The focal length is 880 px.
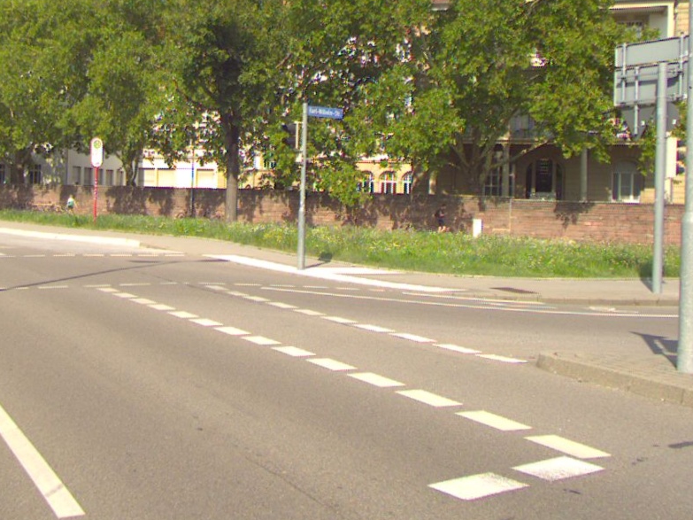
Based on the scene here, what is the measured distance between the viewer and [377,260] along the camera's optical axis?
21085 millimetres

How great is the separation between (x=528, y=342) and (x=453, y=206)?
39.9 meters

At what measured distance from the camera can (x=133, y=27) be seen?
52035 millimetres

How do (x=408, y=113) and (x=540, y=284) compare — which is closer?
(x=540, y=284)

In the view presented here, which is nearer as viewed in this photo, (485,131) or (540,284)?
(540,284)

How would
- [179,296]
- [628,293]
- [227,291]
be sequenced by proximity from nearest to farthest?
1. [179,296]
2. [227,291]
3. [628,293]

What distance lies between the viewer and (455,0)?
51514mm

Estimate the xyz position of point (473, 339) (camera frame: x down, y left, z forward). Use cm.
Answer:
(79, -127, 995)

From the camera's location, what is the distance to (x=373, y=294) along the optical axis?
48.8 ft

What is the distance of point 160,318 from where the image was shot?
10.3m

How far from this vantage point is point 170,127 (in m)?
50.6

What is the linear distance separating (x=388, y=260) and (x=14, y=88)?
38407 mm

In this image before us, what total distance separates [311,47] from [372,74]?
3978 millimetres

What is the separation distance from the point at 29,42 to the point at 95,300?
53.2m

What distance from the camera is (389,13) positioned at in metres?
55.2

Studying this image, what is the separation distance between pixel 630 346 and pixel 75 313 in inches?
245

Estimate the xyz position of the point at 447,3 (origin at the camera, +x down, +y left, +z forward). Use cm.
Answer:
(-1601, -639, 5887)

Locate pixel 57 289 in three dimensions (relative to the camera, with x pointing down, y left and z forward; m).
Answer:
(0.46, 4.27, 12.64)

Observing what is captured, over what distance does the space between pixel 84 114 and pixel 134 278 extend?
3821 cm

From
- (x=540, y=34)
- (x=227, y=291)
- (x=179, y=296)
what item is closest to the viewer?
(x=179, y=296)

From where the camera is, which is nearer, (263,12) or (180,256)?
(180,256)

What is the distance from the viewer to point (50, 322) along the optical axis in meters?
9.44

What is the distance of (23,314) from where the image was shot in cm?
998
